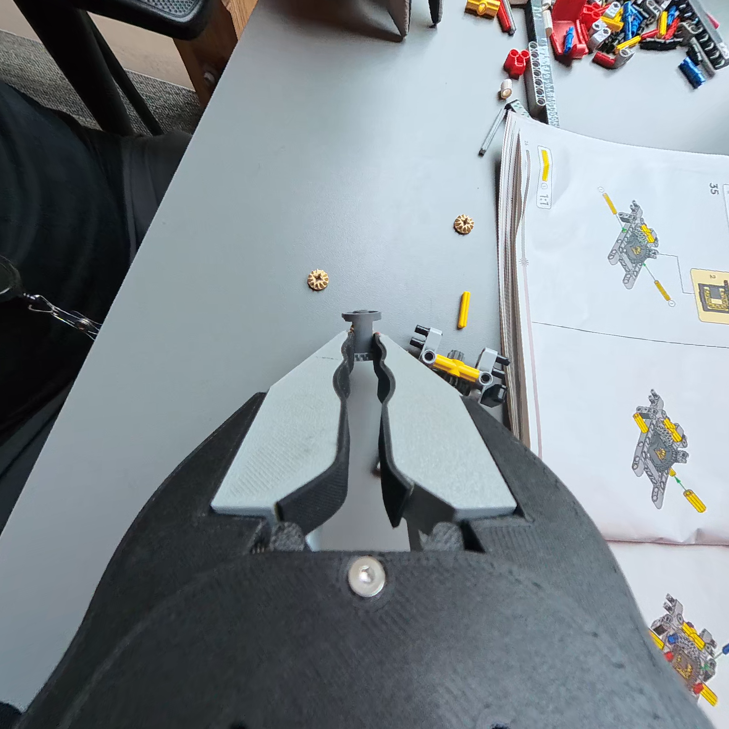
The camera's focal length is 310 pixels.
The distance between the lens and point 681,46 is 249 millimetres.
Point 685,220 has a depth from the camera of 218 millimetres.
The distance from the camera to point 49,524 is 157 millimetres.
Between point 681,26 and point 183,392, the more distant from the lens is point 681,26.
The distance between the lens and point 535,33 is 230 millimetres.
